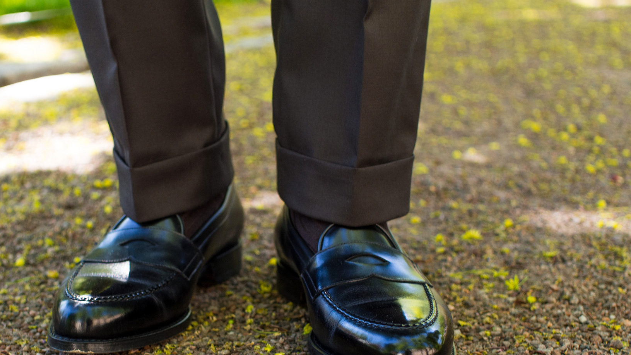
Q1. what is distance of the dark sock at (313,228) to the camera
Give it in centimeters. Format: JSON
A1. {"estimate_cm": 70.3}

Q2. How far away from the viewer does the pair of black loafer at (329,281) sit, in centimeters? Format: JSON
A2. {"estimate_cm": 65.6}

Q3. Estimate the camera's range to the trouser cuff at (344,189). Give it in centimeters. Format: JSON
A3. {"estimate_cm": 66.0}

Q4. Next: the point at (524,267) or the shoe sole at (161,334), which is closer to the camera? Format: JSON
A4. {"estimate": "shoe sole at (161,334)"}

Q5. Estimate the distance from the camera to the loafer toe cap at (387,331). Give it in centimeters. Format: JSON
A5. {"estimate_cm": 61.3}

